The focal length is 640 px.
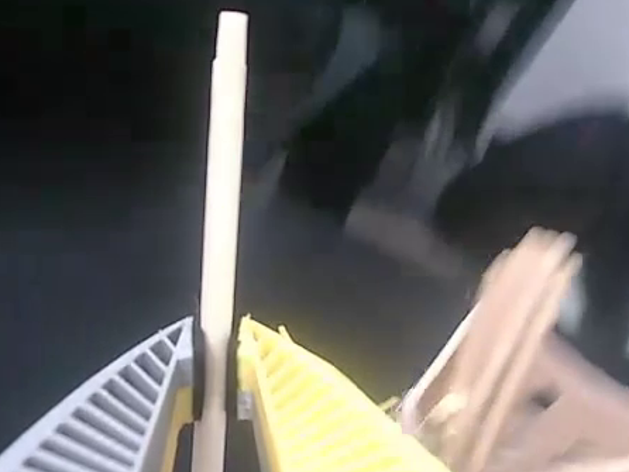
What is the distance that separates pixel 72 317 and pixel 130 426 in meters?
0.264

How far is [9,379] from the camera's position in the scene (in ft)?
1.008

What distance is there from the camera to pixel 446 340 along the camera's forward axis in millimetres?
418

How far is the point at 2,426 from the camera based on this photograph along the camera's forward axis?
0.292 metres

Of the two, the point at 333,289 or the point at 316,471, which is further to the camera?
the point at 333,289

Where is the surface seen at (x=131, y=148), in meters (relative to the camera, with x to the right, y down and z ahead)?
(-0.125, -0.060, 0.433)

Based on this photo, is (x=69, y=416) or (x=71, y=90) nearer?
(x=69, y=416)

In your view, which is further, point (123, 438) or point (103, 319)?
point (103, 319)

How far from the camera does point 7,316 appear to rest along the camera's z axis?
32.8cm

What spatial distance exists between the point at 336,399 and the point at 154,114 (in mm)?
392

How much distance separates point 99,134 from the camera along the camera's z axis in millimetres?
432

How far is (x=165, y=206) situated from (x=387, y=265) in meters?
0.155

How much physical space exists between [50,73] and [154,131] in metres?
0.088

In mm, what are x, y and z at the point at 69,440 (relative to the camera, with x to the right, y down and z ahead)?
(-36, 30, 92)

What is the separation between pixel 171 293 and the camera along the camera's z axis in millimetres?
369

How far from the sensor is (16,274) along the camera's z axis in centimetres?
34.5

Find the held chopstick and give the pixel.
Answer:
[222,169]

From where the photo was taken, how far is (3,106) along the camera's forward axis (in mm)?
420
